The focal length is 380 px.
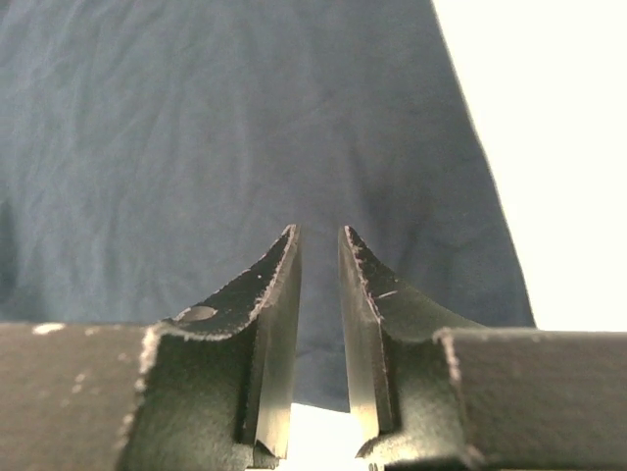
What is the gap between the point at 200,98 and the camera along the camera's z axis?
0.262m

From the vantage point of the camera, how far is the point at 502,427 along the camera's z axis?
34mm

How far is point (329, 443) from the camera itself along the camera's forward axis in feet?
0.725

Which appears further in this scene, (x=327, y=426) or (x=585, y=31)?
(x=327, y=426)

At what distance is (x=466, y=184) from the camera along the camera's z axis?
0.173 m

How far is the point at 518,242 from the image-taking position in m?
0.167

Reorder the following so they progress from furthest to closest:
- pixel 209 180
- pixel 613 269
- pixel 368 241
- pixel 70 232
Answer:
pixel 70 232 > pixel 209 180 > pixel 368 241 > pixel 613 269

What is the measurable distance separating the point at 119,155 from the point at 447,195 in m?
0.265

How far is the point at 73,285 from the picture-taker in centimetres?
35.0

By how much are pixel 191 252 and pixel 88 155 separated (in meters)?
0.158

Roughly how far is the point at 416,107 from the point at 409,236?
0.063 meters

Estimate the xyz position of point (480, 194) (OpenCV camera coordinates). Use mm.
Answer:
(73, -19, 171)

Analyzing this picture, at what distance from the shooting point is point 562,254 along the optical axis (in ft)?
0.519

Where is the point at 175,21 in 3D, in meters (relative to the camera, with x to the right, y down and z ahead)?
(-0.103, -0.157, 0.275)

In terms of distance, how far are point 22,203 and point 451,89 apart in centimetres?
44.4

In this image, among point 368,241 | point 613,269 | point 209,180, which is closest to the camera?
point 613,269

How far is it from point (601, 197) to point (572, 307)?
0.046 meters

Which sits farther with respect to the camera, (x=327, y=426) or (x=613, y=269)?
(x=327, y=426)

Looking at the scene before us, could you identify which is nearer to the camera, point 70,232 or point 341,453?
point 341,453

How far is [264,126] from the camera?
0.232 m

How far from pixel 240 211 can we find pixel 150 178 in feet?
0.313

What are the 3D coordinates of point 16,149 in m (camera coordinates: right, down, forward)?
(-0.329, -0.096, 0.412)

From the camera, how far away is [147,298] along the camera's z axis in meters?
0.295
